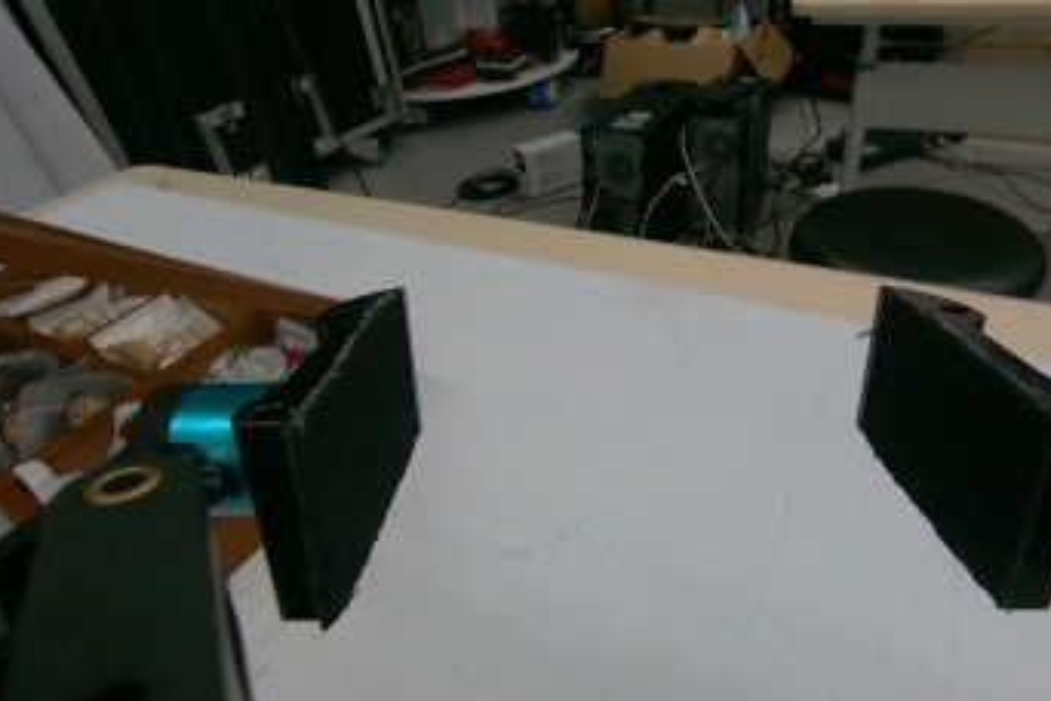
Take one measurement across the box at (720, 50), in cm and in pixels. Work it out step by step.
Real size: about 68.3 cm
Opposite edges: (603, 62), (787, 44)
Apparent size = sqrt((787 - 603)^2 + (62 - 44)^2) = 185 px
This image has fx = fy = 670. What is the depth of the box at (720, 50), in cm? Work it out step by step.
Distance = focal length * real size / apparent size = 670 * 68.3 / 185 = 247.4 cm
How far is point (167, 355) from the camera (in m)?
0.304
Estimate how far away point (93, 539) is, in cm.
5.9
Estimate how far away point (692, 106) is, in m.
1.658
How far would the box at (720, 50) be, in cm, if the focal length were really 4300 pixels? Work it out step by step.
Distance = focal length * real size / apparent size = 4300 * 68.3 / 185 = 1587.5 cm
